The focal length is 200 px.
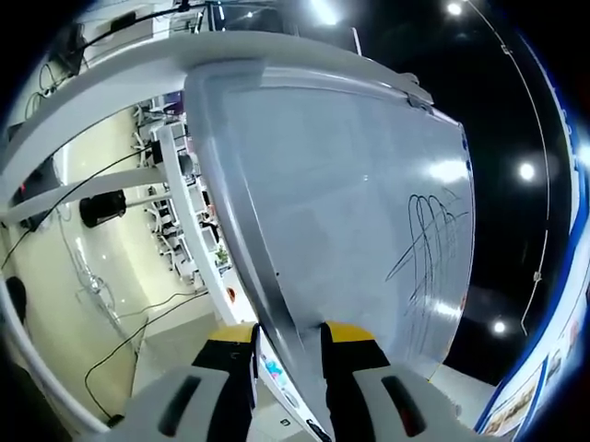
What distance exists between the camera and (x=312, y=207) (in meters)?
0.096

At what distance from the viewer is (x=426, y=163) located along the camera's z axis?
0.551ft

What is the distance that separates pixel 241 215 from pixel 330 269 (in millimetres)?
55

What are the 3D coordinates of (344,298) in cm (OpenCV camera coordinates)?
(3.0, 4.2, 11.2)

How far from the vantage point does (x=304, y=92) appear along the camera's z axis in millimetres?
90

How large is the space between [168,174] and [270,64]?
0.976 feet

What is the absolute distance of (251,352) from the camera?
71 millimetres

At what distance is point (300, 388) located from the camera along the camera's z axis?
0.103m

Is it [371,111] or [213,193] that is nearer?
[213,193]

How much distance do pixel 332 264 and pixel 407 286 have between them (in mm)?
102

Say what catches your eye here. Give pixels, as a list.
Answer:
- pale floor [83, 276]

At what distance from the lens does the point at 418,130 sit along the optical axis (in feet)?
0.525

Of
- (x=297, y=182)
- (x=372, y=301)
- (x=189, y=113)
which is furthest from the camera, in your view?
(x=372, y=301)

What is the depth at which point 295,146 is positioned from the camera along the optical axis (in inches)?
3.54

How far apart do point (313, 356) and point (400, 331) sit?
11.4 centimetres

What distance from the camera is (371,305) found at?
127mm

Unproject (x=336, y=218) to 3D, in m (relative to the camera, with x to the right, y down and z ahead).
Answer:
(0.022, -0.006, 0.104)

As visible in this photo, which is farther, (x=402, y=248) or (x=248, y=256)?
(x=402, y=248)
